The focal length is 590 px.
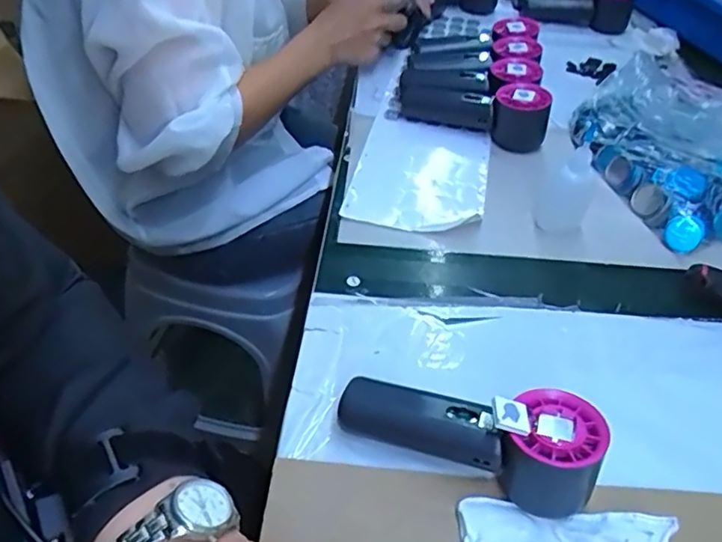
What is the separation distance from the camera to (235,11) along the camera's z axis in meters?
0.577

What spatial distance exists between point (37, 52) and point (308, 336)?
45.2 cm

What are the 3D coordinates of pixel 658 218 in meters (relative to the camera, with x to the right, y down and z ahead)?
(0.277, -0.049, 0.531)

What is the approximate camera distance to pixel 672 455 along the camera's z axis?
0.397 meters

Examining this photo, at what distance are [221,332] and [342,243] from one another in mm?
425

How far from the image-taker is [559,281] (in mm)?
485

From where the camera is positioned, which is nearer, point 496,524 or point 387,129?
point 496,524

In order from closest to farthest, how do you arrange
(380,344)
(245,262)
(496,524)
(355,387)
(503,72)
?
1. (496,524)
2. (355,387)
3. (380,344)
4. (503,72)
5. (245,262)

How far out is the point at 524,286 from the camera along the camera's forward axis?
0.478m

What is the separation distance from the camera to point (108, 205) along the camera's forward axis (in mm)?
698

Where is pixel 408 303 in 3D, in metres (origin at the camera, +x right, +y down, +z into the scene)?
(0.038, 0.026, 0.459)

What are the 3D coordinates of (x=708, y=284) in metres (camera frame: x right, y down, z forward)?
(0.282, 0.011, 0.462)

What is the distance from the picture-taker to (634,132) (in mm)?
596

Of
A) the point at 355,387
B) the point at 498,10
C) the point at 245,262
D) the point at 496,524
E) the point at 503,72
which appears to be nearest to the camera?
the point at 496,524

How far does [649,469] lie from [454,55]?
0.514 m

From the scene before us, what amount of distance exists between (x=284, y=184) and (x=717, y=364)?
0.517 meters

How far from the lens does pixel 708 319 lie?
0.458 meters

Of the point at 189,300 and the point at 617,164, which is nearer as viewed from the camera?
the point at 617,164

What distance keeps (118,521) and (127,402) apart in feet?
0.220

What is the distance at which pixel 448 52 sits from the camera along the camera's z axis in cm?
71.7

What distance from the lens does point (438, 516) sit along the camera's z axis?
343mm

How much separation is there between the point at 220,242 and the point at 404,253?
32.1 centimetres

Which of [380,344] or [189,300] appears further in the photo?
[189,300]
